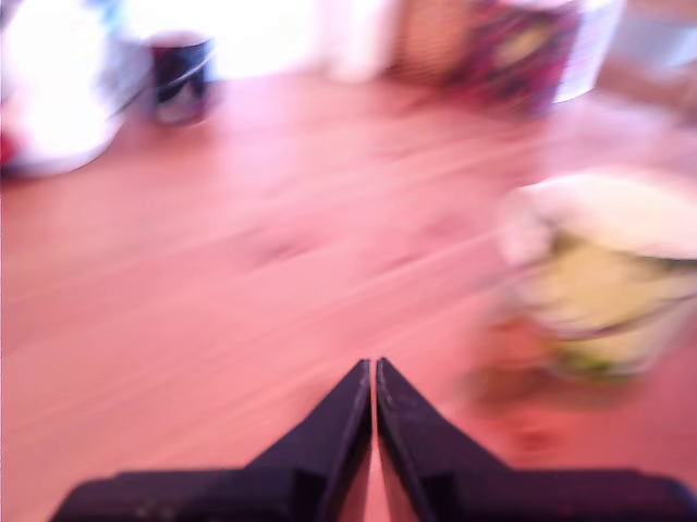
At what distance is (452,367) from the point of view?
24.9 cm

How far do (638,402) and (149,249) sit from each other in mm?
289

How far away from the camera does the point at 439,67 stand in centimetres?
68.5

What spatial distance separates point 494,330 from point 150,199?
26.3cm

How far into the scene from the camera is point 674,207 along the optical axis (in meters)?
0.250

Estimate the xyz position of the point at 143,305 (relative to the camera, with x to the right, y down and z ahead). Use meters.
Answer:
(-0.114, 0.022, 0.271)

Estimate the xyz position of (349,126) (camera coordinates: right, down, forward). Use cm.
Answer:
(-0.3, -15.3, 54.1)

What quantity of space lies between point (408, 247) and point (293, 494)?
0.961 feet

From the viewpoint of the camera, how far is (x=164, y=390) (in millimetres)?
223

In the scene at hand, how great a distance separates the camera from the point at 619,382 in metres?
0.247

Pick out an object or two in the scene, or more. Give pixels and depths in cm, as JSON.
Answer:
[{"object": "blurred yellow-green cartoon-printed coffee cup", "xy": [610, 284], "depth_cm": 21.3}]

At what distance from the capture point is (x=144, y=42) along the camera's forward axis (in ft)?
1.462

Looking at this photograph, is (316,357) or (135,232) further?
(135,232)

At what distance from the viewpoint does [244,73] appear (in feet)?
2.225

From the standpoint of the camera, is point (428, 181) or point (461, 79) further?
point (461, 79)

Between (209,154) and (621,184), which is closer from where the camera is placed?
(621,184)

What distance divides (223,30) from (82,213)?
15.50 inches

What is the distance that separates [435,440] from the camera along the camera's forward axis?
0.278ft
